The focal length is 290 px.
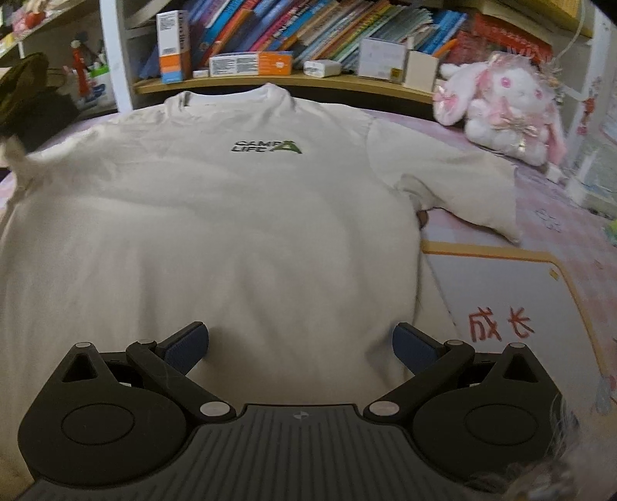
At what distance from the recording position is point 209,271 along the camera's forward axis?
18.0 centimetres

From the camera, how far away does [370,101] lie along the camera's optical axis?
439 mm

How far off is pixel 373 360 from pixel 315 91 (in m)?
0.453

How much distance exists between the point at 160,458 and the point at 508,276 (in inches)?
9.72

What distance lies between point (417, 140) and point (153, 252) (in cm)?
34.4

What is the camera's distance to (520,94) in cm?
28.1

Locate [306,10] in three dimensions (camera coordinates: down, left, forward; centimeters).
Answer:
(-43.3, -1.2, 36.6)

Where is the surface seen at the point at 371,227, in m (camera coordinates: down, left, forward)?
(-0.022, -0.053, 0.206)

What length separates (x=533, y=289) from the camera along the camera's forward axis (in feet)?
0.590

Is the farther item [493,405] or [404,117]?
[404,117]

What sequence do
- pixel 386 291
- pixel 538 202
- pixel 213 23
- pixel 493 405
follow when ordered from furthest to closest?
pixel 213 23
pixel 538 202
pixel 386 291
pixel 493 405

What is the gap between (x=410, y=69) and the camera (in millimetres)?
402

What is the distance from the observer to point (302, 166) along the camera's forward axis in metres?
0.271

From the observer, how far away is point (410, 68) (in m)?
0.401

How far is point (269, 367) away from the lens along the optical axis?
14.0 cm

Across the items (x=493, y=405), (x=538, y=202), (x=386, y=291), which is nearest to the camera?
(x=493, y=405)

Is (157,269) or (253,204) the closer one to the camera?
(157,269)

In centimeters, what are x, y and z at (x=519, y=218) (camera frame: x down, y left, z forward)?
(-4.2, -24.0, 24.5)

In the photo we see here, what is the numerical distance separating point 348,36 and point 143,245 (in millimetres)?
487

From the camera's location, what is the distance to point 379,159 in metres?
0.289

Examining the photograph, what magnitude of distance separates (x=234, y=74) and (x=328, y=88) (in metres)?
0.168

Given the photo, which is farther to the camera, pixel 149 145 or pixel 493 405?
pixel 149 145

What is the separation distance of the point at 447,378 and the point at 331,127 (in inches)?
13.45
